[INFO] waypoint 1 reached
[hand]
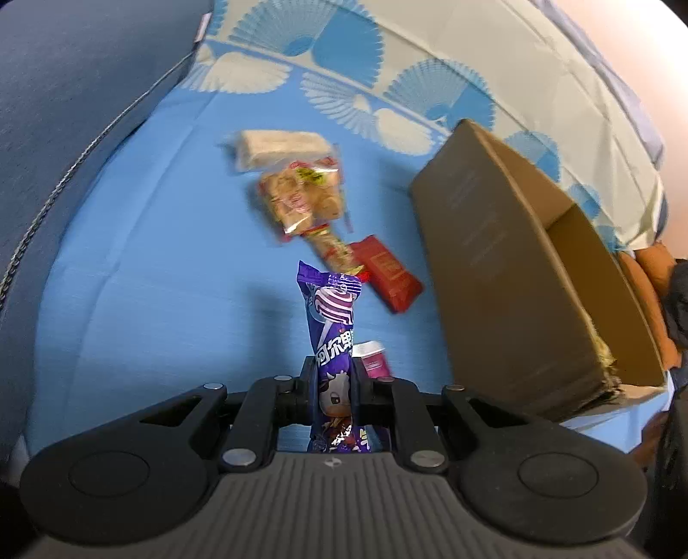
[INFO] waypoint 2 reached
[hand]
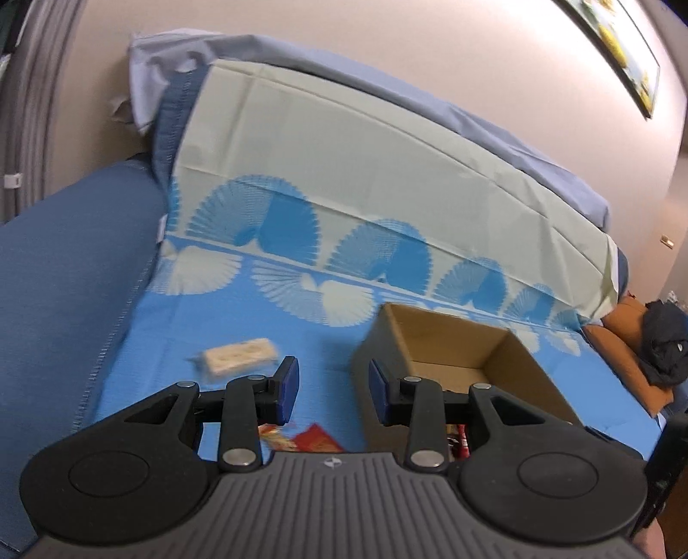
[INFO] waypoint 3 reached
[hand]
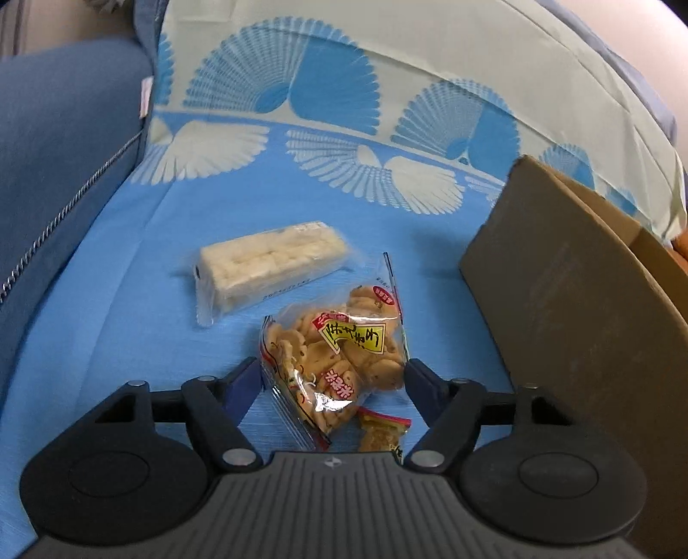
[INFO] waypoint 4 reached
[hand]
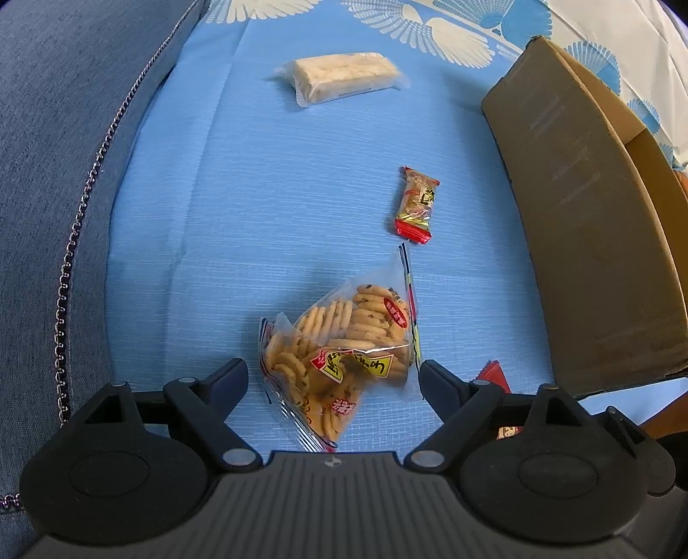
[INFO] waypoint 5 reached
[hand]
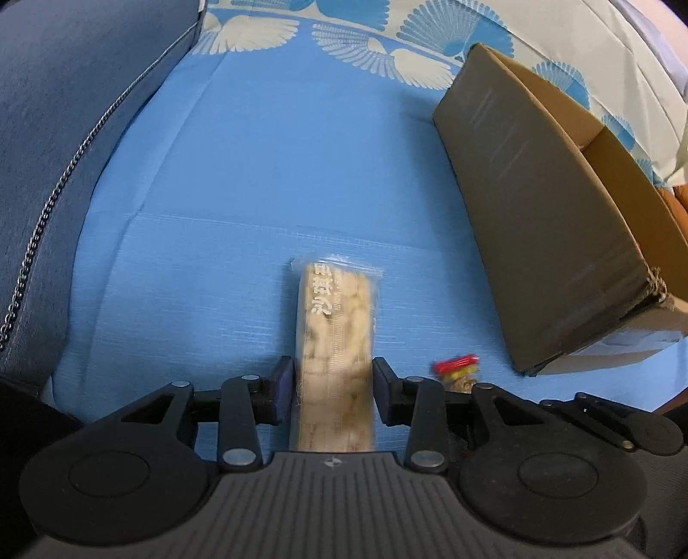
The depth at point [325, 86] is 34.6 centimeters.
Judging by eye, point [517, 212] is 22.0 centimeters from the camera.
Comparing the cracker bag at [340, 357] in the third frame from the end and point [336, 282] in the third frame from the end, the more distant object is point [336, 282] in the third frame from the end.
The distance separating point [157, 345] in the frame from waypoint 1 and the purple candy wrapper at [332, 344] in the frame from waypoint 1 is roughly 11.2 centimeters.
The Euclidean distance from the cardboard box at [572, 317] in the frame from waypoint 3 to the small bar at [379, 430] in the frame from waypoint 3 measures 14.0 centimeters.
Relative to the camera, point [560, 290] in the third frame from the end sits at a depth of 17.6 centimeters.
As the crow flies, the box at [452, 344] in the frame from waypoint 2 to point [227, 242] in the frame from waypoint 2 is 47.3 centimeters.
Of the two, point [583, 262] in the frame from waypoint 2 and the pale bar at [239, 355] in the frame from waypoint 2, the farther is point [583, 262] in the frame from waypoint 2.
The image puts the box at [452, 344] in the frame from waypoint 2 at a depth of 52.7 centimeters.
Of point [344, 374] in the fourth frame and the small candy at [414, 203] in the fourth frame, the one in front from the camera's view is point [344, 374] in the fourth frame.
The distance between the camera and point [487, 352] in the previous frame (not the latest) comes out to 20.7 centimeters.
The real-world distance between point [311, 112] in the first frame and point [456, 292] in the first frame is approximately 35.2 centimeters.
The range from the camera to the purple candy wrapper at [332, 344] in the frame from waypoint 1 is 14.3 centimeters.
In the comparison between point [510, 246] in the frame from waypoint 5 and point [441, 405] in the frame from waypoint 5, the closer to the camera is point [441, 405] in the frame from waypoint 5.
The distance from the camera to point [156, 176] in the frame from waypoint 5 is 21.3 centimeters.
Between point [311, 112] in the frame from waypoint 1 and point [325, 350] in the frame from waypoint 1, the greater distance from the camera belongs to point [311, 112] in the frame from waypoint 1.
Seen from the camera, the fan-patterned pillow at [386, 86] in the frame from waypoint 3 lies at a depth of 39.7 centimeters.
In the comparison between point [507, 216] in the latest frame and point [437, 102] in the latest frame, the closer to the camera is point [507, 216] in the latest frame.
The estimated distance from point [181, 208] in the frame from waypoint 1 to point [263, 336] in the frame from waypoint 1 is 13.1 centimeters.
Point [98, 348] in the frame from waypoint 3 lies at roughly 14.7 centimeters from the camera.
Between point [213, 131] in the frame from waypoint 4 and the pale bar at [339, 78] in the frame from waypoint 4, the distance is 11.6 centimeters.
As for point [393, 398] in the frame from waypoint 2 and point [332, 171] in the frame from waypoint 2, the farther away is point [332, 171] in the frame from waypoint 2.
